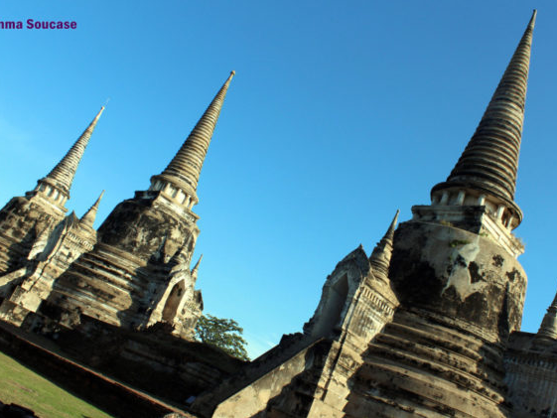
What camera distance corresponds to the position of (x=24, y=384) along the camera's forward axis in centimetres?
1143

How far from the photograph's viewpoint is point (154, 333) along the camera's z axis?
1954 centimetres

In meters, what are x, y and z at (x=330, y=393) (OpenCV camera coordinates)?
(1.41, 5.03, 14.25)

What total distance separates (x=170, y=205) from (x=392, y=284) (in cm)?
1471

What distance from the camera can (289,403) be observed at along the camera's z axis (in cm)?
1403

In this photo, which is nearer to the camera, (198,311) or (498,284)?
(498,284)

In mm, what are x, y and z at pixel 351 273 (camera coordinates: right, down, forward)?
(2291, 2010, 16270)

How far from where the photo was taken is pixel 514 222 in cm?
2097

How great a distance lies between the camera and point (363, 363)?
15.4m

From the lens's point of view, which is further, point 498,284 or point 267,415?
point 498,284

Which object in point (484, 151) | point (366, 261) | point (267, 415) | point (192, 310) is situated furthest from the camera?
point (192, 310)

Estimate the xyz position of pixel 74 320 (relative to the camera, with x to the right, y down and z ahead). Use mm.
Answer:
(-8347, 4569, 21888)

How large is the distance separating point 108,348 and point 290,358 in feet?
27.1

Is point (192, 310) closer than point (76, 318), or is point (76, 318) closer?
point (76, 318)

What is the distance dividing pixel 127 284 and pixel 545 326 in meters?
18.0

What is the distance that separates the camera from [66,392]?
1282cm

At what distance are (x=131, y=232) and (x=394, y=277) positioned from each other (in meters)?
14.4

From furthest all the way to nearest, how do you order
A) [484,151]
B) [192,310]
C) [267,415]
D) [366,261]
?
[192,310]
[484,151]
[366,261]
[267,415]

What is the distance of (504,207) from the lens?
20262 mm

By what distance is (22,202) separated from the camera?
36486 millimetres

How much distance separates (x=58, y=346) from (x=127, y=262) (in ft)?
19.2

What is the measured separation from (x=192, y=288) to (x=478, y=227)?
46.3 ft

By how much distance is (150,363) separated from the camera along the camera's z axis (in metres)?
17.7
